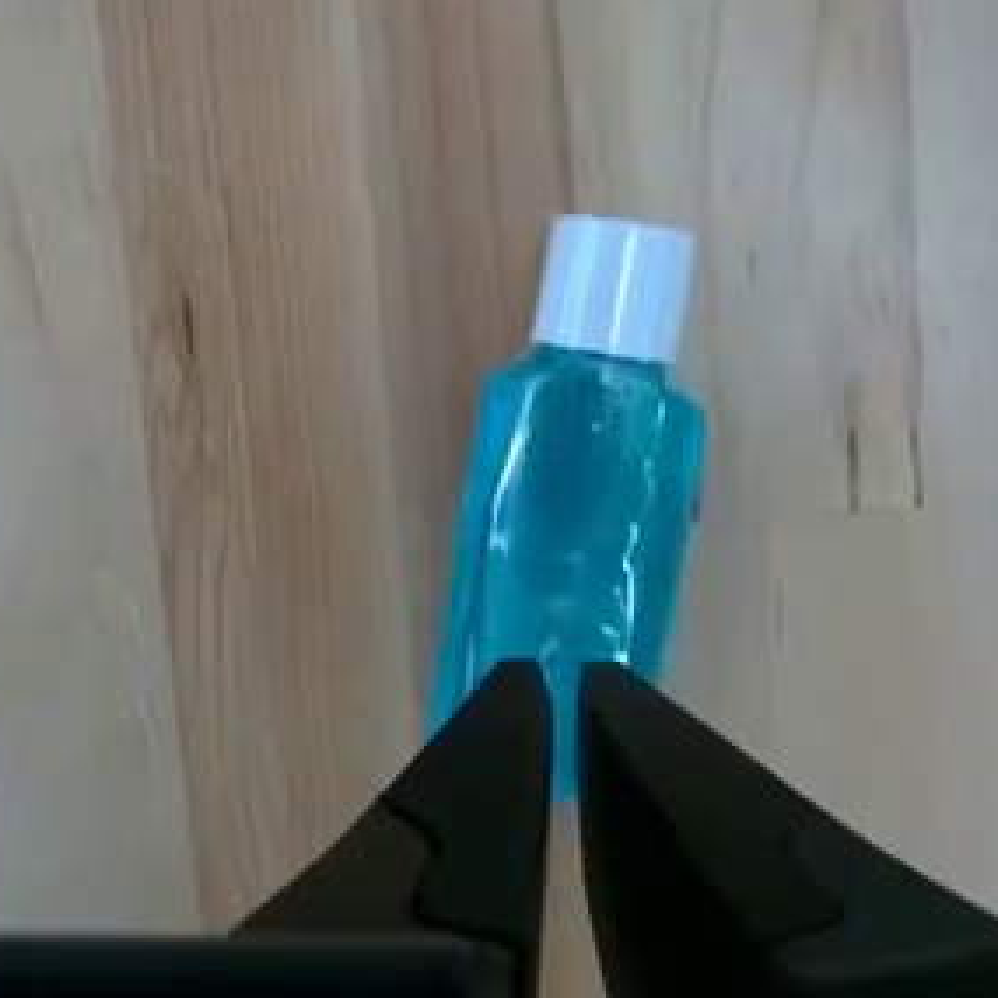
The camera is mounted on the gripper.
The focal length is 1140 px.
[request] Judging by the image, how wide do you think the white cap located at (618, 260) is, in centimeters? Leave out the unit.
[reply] 2.2
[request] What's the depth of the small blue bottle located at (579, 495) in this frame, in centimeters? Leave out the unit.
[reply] 17.4
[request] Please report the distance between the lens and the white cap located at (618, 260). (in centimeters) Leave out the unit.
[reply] 16.7
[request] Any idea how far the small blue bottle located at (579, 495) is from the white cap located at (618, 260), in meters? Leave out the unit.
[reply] 0.035
